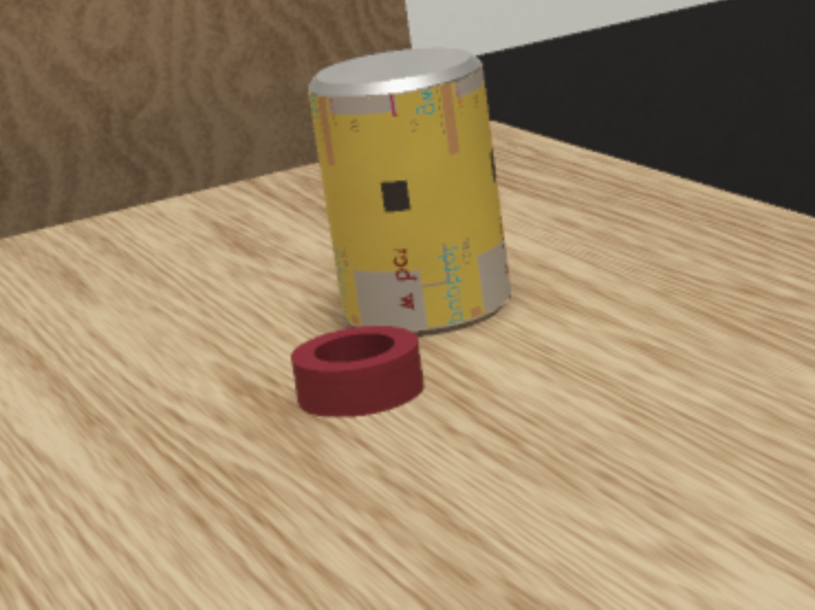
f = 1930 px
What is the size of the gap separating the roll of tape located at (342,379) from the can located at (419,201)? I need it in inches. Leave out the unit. 1.3
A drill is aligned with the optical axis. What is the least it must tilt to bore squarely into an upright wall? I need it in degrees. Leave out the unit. 18
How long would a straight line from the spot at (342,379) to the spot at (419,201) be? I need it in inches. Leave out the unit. 3.8
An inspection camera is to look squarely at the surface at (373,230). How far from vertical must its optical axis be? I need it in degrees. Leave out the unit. 90
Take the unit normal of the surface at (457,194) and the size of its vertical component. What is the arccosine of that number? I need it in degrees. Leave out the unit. 90
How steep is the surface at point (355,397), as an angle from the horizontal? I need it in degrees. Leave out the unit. 90
